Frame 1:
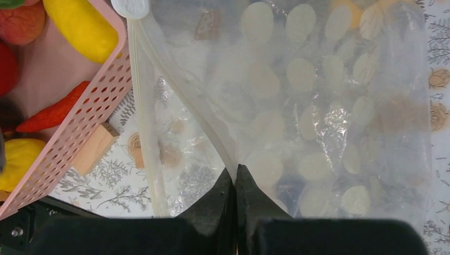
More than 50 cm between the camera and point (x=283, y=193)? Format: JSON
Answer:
{"value": false}
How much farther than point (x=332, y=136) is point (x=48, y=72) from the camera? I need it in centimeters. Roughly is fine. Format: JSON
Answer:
{"value_cm": 8}
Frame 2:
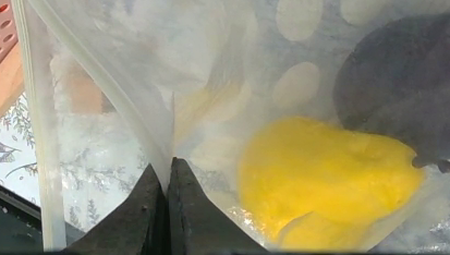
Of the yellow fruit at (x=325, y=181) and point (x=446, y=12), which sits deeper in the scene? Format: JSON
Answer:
{"value": "point (x=446, y=12)"}
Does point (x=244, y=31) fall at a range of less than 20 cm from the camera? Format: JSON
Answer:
{"value": false}
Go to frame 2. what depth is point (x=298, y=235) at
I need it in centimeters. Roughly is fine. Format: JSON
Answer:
{"value_cm": 22}
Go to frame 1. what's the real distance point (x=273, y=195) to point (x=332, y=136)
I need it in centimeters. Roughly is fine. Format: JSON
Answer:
{"value_cm": 9}
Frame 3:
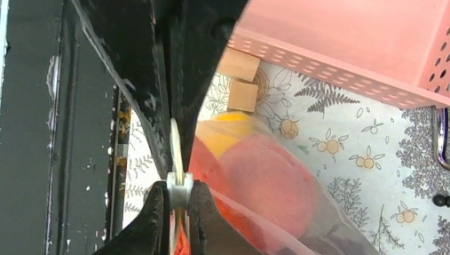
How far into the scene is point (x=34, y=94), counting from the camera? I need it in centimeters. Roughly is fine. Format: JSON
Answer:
{"value_cm": 37}
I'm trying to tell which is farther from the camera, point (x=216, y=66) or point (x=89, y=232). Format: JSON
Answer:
{"value": "point (x=89, y=232)"}
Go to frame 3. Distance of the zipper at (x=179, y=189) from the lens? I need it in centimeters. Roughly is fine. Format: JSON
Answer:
{"value_cm": 13}
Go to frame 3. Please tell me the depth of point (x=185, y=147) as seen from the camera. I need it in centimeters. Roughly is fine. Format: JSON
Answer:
{"value_cm": 15}
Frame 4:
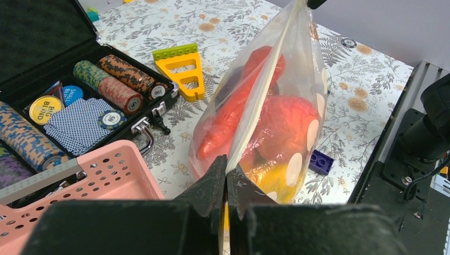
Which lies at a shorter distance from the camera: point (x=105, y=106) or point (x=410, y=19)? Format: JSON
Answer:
{"value": "point (x=105, y=106)"}
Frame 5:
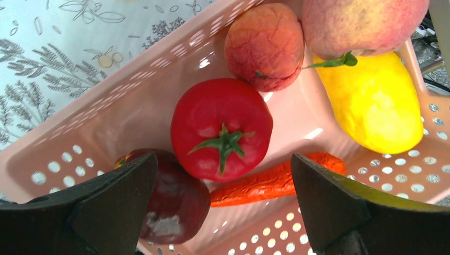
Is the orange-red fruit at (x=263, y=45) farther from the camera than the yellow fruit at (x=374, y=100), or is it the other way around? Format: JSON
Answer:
{"value": "yellow fruit"}
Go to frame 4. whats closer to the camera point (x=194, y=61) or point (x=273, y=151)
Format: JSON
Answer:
{"value": "point (x=273, y=151)"}
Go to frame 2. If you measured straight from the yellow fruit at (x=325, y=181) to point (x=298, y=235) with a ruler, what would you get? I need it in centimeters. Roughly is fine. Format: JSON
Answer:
{"value_cm": 3}
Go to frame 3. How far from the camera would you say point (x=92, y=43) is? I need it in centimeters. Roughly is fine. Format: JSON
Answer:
{"value_cm": 38}
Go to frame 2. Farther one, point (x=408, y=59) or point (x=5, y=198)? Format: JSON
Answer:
{"value": "point (x=5, y=198)"}
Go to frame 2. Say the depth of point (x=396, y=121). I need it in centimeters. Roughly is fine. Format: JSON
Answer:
{"value_cm": 27}
